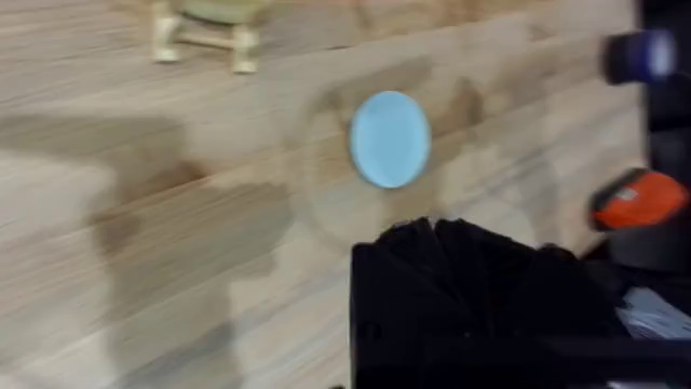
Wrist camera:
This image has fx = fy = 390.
> Okay, the spot at pixel (316, 75) versus the spot at pixel (109, 139): which one's closer to the camera?
Looking at the spot at pixel (316, 75) and the spot at pixel (109, 139), what sits nearer the lens is the spot at pixel (109, 139).
> How far is the spot at pixel (81, 66) away from the spot at pixel (53, 125)?
A straight line from the spot at pixel (81, 66) to the spot at pixel (53, 125) would be 5.1 centimetres long.
> From where this photo was taken, how far away is the spot at pixel (530, 214)?
The spot at pixel (530, 214) sits 64.5 centimetres from the camera.
> Can you see whether the spot at pixel (252, 97) or the spot at pixel (81, 66) is farther from the camera?
Measured from the camera, the farther of the spot at pixel (252, 97) and the spot at pixel (81, 66) is the spot at pixel (252, 97).
> What distance is the spot at pixel (79, 262) from the camera at?
The z-distance from the camera to the spot at pixel (79, 262) is 31.5 centimetres.
> What distance separates the spot at pixel (53, 125) from the camera?
The spot at pixel (53, 125) sits 30.1 centimetres from the camera.
